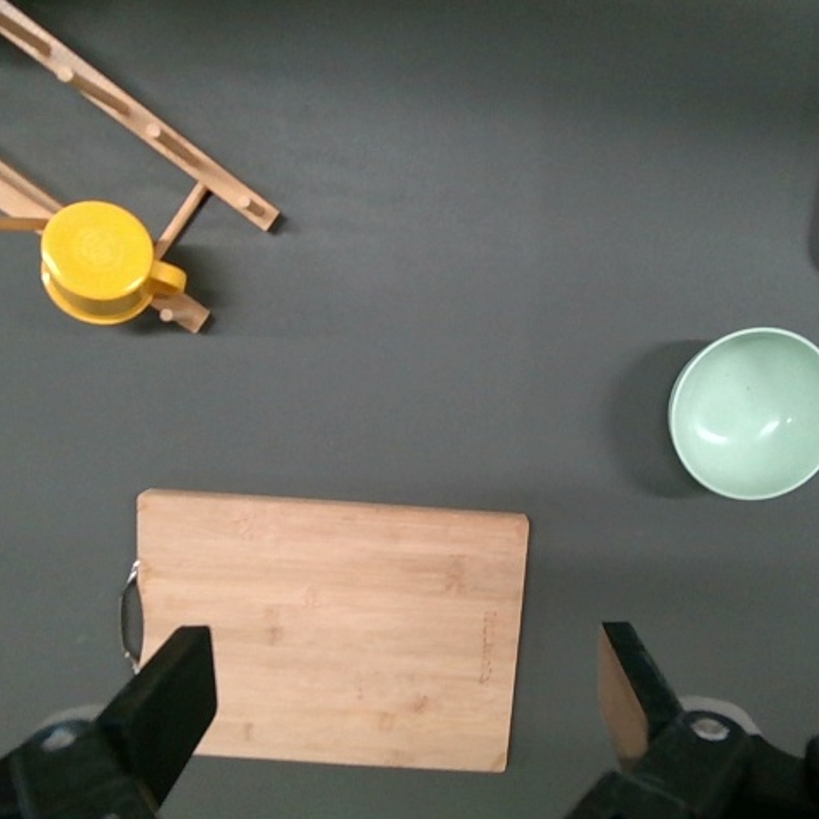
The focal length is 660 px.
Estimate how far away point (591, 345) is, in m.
0.551
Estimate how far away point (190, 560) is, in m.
0.561
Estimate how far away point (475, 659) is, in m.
0.577
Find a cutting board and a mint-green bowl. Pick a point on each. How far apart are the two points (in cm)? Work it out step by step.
Cutting board: at (364, 621), depth ≈ 57.0 cm
Mint-green bowl: at (758, 401), depth ≈ 54.8 cm
Gap in the image plane ≈ 38.1 cm
Depth gap = 57.0 - 54.8 = 2.2 cm
Straight-line distance = √(gap in the image plane² + depth gap²) = √(38.1² + 2.2²) = 38.2 cm
